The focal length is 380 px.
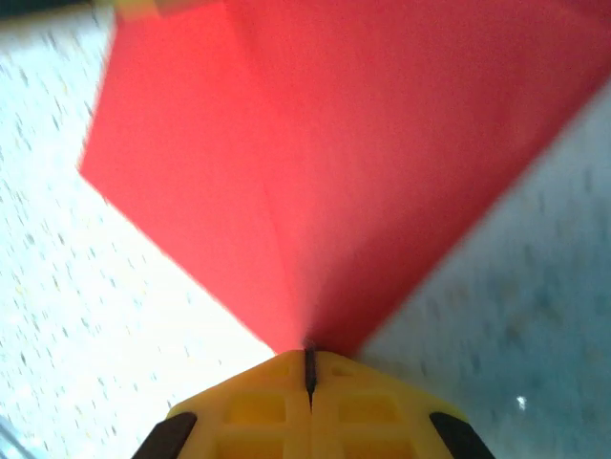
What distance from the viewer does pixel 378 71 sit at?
0.222 feet

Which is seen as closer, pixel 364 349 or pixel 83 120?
pixel 364 349

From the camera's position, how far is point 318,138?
77 mm

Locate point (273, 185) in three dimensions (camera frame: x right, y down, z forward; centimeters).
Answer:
(-0.8, -1.1, 8.5)

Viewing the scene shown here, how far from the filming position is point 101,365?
144mm

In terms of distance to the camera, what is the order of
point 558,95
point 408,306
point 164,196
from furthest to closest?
point 164,196, point 408,306, point 558,95

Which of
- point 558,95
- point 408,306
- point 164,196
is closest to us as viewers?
point 558,95

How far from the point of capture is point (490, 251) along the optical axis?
0.068 metres

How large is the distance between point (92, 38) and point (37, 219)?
0.072m

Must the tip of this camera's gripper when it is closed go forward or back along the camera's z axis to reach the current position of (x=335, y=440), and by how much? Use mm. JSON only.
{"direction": "back", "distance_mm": 38}

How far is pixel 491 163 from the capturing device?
0.209 feet

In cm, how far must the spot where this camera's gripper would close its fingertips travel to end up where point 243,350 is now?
2.2

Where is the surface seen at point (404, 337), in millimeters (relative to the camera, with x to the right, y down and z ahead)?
(21, 22, 81)

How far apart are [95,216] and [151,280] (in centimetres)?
2.8

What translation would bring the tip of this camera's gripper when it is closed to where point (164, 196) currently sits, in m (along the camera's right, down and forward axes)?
(-0.040, -0.045, 0.008)

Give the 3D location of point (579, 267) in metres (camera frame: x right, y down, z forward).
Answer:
(0.046, 0.006, 0.062)

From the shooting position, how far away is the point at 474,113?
6.3 cm

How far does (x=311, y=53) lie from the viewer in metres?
0.072

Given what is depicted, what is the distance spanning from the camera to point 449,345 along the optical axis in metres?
0.077

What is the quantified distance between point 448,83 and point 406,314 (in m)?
0.046

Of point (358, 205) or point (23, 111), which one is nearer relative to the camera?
point (358, 205)

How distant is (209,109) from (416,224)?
5.3cm

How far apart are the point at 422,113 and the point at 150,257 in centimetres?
8.6

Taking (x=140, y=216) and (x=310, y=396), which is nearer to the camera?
(x=310, y=396)

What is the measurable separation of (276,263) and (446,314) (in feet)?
0.131

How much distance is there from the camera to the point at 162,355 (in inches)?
4.84

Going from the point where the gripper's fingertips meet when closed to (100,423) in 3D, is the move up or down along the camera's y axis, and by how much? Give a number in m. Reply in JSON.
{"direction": "down", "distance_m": 0.046}
